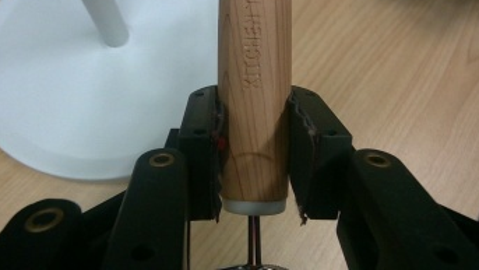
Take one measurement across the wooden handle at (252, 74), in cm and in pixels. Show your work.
Actual size ≈ 2.3 cm
Endpoints: (218, 74), (289, 74)
Size in pixels = 289 - 218 = 71 px
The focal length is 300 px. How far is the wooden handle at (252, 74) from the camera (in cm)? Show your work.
Distance from the camera = focal length × actual size / size in pixels = 300 × 2.3 / 71 = 9.7 cm
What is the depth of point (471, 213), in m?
0.182
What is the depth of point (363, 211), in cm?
6.3
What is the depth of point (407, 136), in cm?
20.2
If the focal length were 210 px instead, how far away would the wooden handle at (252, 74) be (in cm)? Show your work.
Distance from the camera = focal length × actual size / size in pixels = 210 × 2.3 / 71 = 6.8 cm
